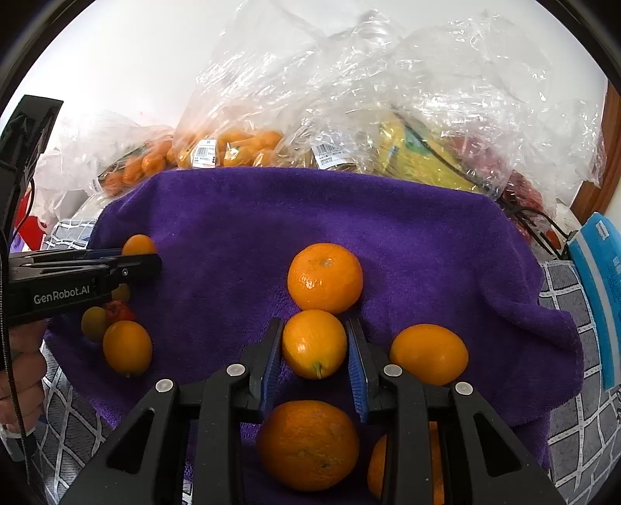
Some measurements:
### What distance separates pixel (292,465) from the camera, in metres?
0.06

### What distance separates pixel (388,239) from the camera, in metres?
0.17

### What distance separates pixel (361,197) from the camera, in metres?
0.17

